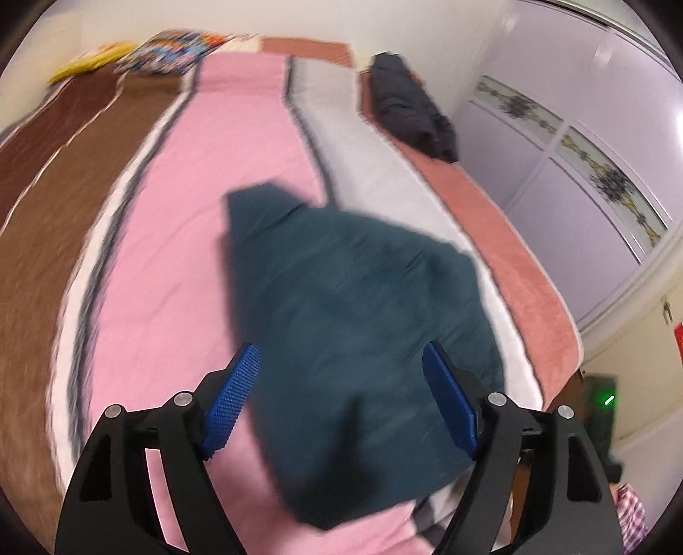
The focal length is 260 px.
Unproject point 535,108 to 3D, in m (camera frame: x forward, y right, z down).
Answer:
(0.972, 1.156, -1.007)

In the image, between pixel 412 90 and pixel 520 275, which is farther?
pixel 412 90

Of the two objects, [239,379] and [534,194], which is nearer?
[239,379]

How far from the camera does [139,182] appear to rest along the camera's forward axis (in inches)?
12.97

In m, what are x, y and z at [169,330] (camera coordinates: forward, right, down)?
(0.232, -0.177, 0.053)

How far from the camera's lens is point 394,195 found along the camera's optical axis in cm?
54.9

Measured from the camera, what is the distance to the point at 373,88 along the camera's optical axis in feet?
3.039

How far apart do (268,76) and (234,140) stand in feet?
1.849

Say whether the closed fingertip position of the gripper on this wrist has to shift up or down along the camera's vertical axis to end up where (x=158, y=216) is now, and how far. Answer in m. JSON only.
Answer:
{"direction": "up", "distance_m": 0.127}

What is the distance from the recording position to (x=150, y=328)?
0.223 meters

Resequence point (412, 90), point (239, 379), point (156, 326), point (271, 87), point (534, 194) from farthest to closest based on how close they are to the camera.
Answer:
1. point (534, 194)
2. point (412, 90)
3. point (271, 87)
4. point (156, 326)
5. point (239, 379)

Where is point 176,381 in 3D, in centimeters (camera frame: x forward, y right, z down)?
(20.5, -15.5, 9.7)

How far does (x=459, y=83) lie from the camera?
1318mm

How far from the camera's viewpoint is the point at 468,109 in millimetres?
1416

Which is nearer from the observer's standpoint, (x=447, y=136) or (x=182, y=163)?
(x=182, y=163)

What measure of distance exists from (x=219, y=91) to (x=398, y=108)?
0.676 metres

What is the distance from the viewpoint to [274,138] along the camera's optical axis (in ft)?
1.803

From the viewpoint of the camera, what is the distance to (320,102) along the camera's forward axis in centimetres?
89.2

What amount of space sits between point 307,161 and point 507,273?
1.719 ft

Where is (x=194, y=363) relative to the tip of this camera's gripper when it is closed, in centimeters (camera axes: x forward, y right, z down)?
(9.2, -14.1, 4.8)

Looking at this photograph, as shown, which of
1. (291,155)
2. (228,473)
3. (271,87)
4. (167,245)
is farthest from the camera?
(271,87)

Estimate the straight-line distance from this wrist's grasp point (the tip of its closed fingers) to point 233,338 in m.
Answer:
0.169

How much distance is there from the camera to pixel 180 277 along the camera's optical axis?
0.273 meters

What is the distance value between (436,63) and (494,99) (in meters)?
0.453

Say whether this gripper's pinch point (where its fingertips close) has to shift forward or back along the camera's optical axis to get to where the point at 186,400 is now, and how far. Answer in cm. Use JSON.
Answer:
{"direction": "back", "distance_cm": 6.6}

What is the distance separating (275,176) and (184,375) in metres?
0.372

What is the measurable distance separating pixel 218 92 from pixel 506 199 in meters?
1.568
